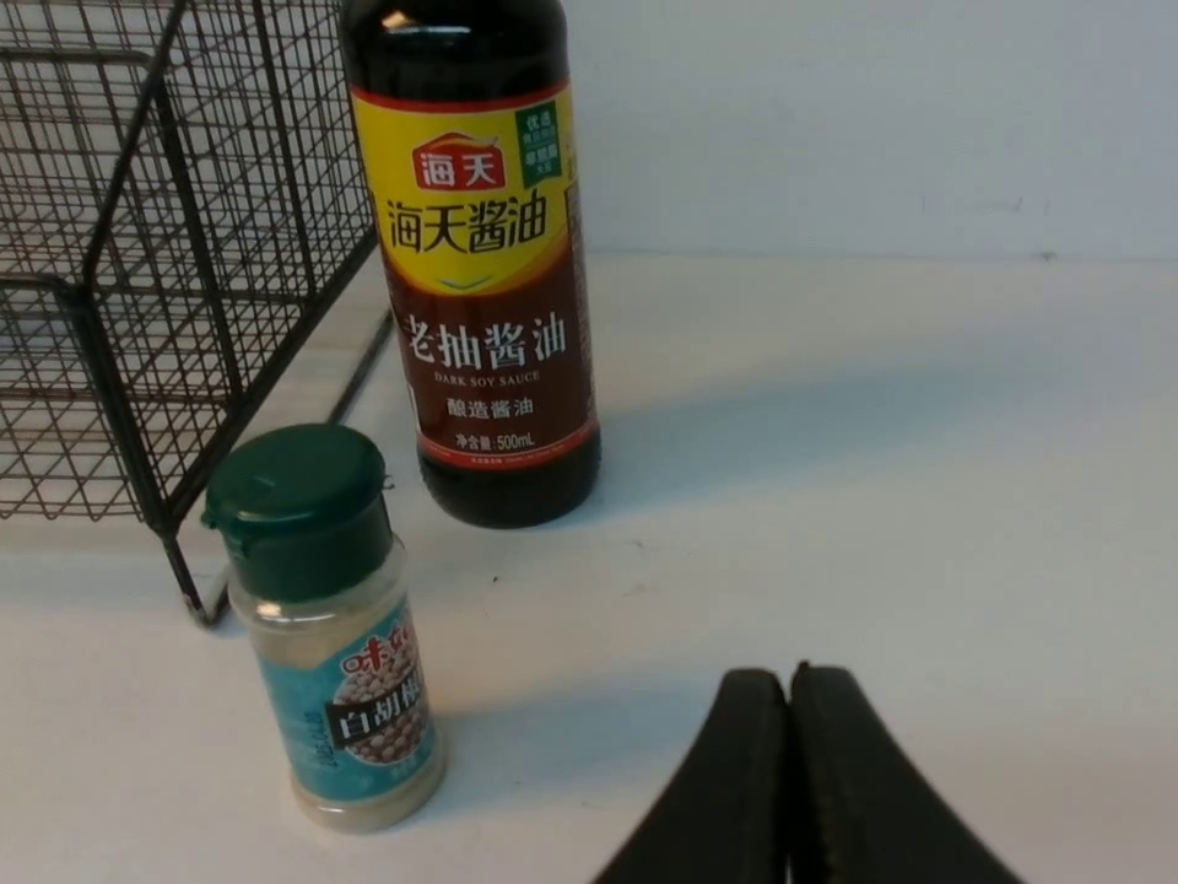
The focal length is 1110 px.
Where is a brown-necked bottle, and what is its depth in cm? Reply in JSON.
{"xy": [459, 71], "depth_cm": 30.4}
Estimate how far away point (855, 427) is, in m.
0.458
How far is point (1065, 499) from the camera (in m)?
0.420
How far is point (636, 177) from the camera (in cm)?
58.5
